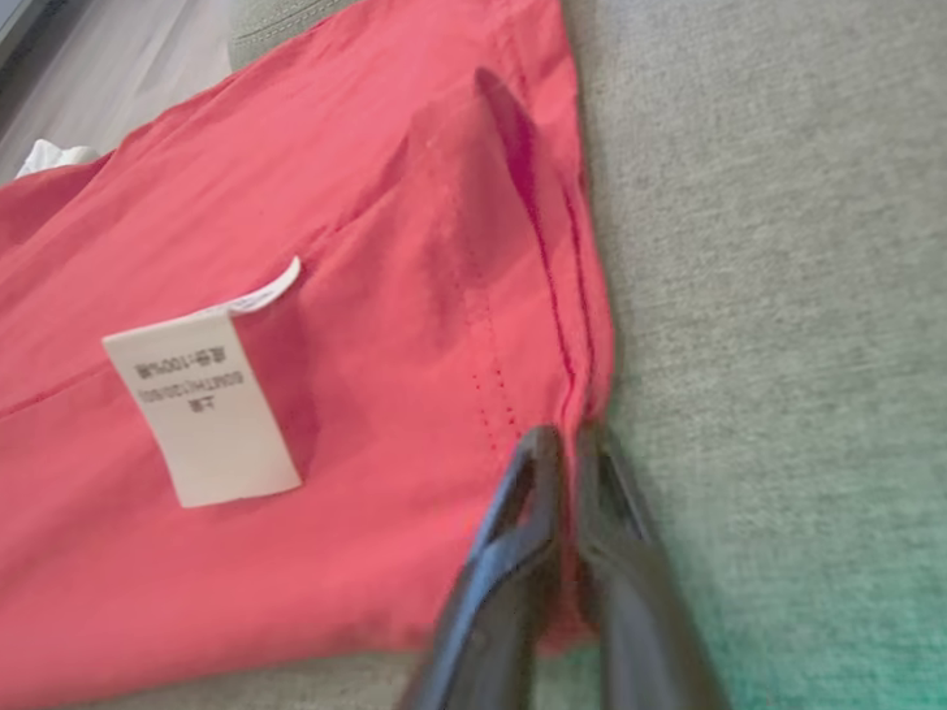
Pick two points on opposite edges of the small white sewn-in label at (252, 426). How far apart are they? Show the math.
Real size ≈ 3.4 cm
Endpoints: (204, 310), (279, 490)
Apparent size = √((279 − 204)² + (490 − 310)²) = 195 px
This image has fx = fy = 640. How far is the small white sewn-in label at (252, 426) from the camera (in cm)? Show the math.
Distance = focal length × real size / apparent size = 640 × 3.4 / 195 = 11.2 cm
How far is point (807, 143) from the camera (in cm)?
11.1
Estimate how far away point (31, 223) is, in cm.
25.9
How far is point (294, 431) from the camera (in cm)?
12.0
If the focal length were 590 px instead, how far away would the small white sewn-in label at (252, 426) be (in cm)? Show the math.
Distance = focal length × real size / apparent size = 590 × 3.4 / 195 = 10.3 cm
